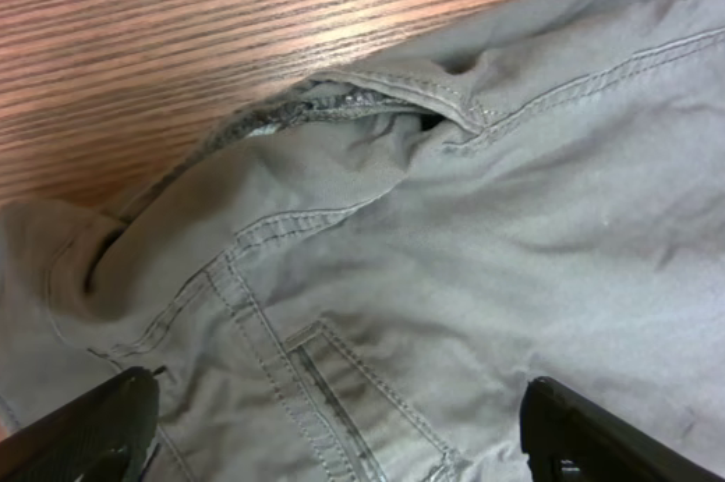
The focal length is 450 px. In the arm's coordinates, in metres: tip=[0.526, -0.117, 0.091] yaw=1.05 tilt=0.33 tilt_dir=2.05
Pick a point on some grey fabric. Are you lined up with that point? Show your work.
Grey fabric: at (377, 263)
Where the gripper would land: (299, 274)
Error right in the image ~ 0.032 m
Error up in the image ~ 0.004 m
Image right, in the arm's axes = (cos(yaw), sin(yaw)) = (cos(1.05), sin(1.05)) = (0.498, 0.867)
Image up, in the arm's axes = (-sin(yaw), cos(yaw)) = (-0.867, 0.498)
Move = error right * image right + error up * image up = 0.032 * (0.498, 0.867) + 0.004 * (-0.867, 0.498) = (0.012, 0.030) m
Goal = tip + move = (0.526, -0.117) + (0.012, 0.030) = (0.538, -0.087) m
Distance to move = sqrt(0.012**2 + 0.030**2) = 0.032 m
Lined up (within 0.02 m)? 0.032 >= 0.02, so no
